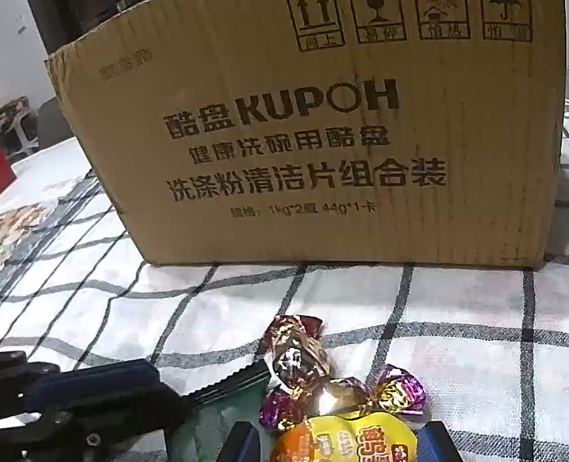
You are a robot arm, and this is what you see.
How much more distant from the viewpoint is pixel (352,285) than pixel (477,78)? [centimeters] Approximately 6.9 centimetres
What distance is pixel (462,156) from the camera at? [centimeters] Approximately 14.4 centimetres
how far is pixel (462,156) from pixel (426,175) in real life
[centimeters] Approximately 1.7 centimetres
